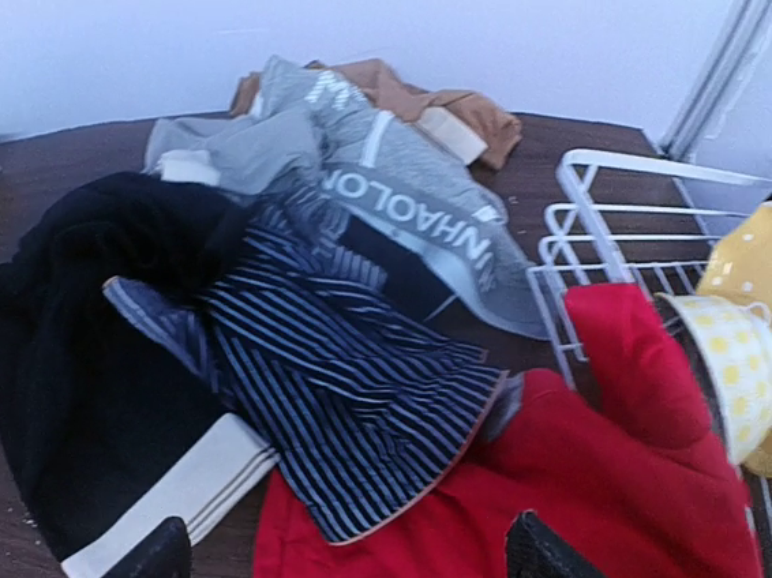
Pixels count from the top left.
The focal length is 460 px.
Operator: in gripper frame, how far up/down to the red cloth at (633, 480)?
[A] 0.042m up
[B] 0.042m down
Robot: B
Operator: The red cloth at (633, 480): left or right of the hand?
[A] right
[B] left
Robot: A
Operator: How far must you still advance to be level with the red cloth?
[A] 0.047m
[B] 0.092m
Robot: A
